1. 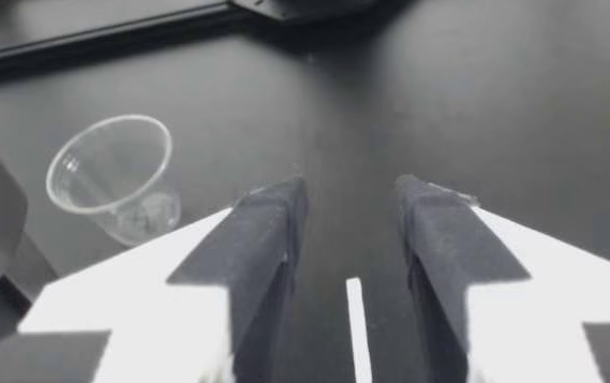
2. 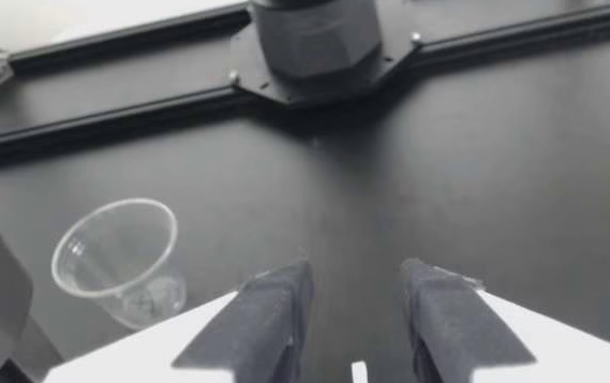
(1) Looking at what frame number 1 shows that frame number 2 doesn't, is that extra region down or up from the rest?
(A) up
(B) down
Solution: B
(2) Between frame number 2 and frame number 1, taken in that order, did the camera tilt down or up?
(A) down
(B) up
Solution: A
